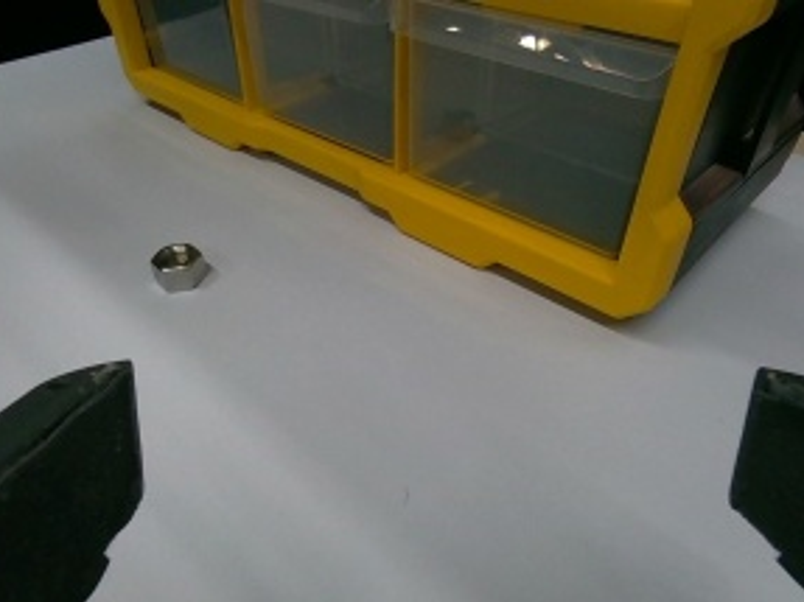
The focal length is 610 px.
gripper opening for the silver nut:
2.3 centimeters
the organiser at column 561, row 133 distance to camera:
23.0 centimeters
